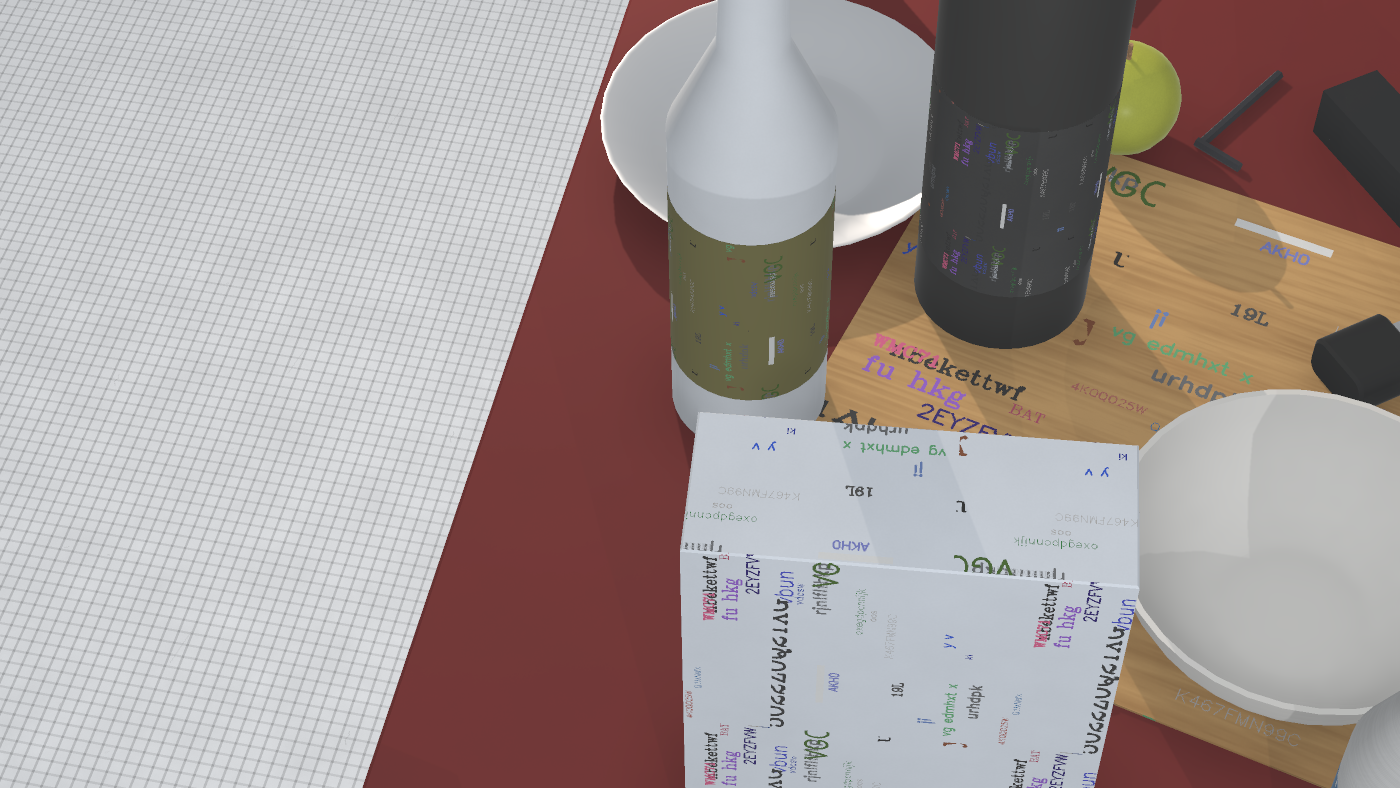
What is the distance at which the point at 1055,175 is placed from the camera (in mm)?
1176

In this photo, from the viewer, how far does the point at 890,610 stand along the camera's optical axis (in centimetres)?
94.0

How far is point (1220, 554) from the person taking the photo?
3.898ft

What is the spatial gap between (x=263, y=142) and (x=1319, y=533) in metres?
1.593

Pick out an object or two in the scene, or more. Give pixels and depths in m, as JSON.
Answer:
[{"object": "box", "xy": [902, 605], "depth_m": 0.937}]

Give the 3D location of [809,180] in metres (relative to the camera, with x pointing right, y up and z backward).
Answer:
(0.047, 0.092, -1.097)

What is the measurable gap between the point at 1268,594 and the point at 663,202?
369mm

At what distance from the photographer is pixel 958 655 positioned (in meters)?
0.959

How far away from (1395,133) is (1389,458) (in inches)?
8.81

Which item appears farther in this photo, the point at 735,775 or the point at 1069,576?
the point at 735,775

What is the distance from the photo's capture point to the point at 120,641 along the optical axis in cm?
219.8

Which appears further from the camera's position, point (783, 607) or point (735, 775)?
point (735, 775)

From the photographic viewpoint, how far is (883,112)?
137.1cm

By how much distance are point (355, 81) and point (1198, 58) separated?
1.382 meters

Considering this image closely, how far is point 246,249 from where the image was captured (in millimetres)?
2480

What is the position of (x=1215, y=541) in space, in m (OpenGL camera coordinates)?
(0.242, -0.069, -1.191)

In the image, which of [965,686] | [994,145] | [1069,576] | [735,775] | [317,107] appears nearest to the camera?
[1069,576]

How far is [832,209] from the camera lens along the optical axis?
1.138 metres
